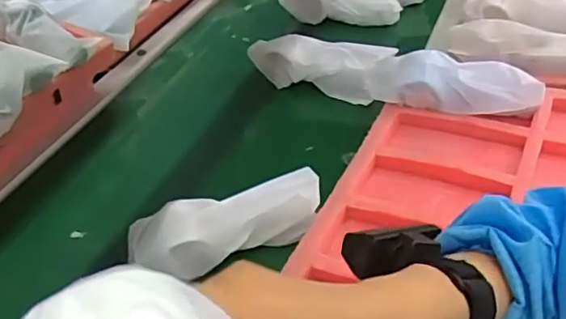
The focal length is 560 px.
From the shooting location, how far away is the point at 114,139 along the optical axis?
2.734 ft

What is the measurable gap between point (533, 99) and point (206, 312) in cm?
48.8

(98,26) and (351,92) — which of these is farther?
(98,26)

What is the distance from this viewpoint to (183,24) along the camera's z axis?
995 millimetres

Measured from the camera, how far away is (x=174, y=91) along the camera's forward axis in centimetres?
87.7

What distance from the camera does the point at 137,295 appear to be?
19.2 cm

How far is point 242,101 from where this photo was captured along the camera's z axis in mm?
786

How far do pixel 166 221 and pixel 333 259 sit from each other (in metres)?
0.166

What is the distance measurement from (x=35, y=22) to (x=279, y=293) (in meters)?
0.626

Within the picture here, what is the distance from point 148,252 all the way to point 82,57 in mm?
323

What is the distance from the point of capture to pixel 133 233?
1.836ft

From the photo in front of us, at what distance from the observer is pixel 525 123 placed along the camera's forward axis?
628mm

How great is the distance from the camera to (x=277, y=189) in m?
0.550

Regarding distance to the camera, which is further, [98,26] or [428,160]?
[98,26]

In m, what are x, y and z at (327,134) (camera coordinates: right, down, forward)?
(0.062, -0.035, 0.793)

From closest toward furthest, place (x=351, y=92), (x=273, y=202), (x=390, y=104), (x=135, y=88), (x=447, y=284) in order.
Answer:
(x=447, y=284) → (x=273, y=202) → (x=390, y=104) → (x=351, y=92) → (x=135, y=88)

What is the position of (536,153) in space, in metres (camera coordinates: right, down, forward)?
(0.261, -0.006, 0.578)

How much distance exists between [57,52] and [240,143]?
0.265 meters

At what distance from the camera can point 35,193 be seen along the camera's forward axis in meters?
0.745

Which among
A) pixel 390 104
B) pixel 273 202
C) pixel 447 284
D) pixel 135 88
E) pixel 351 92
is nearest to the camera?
pixel 447 284

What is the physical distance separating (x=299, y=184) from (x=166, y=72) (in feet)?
1.390

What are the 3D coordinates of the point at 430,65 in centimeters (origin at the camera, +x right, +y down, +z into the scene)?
(16.7, -10.6, 63.5)

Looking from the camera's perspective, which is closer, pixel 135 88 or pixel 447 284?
pixel 447 284
